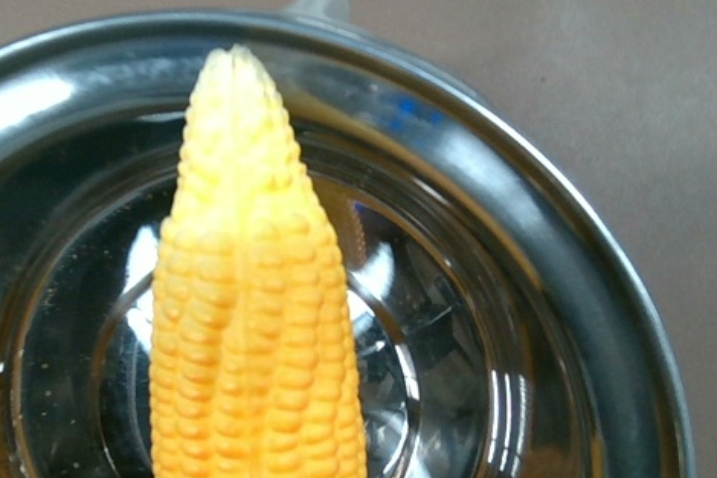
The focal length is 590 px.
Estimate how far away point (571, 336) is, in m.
0.154
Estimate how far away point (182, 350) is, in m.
0.116
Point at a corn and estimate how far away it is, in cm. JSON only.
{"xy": [254, 397], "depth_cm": 11.8}
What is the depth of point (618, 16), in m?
0.242
